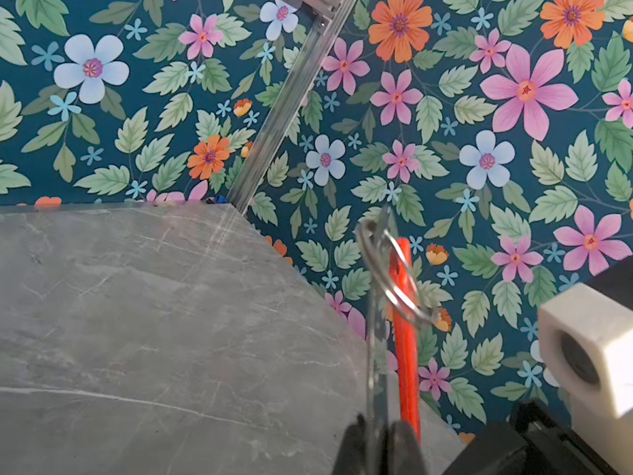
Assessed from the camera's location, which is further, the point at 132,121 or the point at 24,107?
the point at 132,121

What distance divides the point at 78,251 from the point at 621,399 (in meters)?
0.612

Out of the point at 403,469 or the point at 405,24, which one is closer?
the point at 403,469

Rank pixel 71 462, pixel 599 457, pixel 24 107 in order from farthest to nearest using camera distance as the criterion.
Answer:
pixel 24 107
pixel 71 462
pixel 599 457

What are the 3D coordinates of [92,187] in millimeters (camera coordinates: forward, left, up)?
(711, 316, 73)

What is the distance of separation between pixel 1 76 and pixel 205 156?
0.330 metres

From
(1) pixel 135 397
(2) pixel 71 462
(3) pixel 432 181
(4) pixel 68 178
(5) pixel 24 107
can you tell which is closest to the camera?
(2) pixel 71 462

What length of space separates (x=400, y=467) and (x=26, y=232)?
624 mm

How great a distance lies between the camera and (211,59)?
71.6cm

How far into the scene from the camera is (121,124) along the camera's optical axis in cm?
68.2

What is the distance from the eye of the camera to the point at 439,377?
77.6 cm

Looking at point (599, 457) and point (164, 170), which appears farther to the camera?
point (164, 170)

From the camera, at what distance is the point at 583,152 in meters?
0.612

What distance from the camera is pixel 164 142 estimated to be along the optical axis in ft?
2.474

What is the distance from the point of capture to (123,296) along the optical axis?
1.934 ft

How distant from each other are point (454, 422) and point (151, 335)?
497 millimetres

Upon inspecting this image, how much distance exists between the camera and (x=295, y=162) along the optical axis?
2.941 ft

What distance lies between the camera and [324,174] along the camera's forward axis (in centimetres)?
86.3

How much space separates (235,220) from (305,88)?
0.265 meters

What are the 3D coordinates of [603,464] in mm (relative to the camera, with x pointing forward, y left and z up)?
(172, -113, -83)

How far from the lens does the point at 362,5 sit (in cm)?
79.2

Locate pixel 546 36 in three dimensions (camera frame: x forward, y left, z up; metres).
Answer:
(0.622, -0.347, 0.284)

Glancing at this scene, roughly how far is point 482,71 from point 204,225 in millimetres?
515
